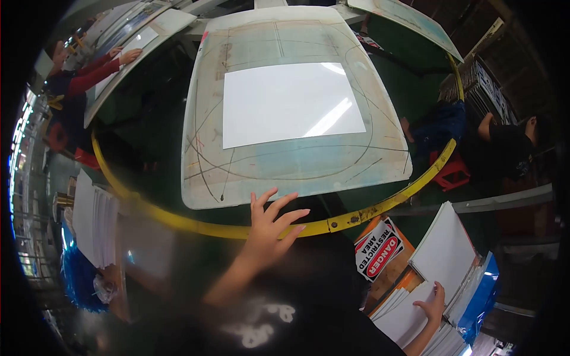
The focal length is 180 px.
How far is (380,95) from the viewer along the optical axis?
442 mm

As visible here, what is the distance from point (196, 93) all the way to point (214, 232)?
40.3 cm

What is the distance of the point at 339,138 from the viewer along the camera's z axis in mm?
416

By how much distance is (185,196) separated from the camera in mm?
384

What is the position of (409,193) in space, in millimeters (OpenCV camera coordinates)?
(429, 42, 543)

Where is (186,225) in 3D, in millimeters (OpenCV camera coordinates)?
(-279, 119, 429)

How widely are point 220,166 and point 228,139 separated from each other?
9.95 inches

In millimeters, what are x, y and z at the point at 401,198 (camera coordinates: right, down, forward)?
(388, 60, 540)

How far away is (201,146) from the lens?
1.350ft

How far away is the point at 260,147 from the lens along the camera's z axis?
16.00 inches

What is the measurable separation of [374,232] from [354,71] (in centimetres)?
100.0

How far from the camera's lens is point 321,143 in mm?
409

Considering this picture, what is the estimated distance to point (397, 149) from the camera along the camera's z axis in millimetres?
412

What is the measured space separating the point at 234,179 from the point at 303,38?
0.53 m

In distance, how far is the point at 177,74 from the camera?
3.315 feet

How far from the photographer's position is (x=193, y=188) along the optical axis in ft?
1.28
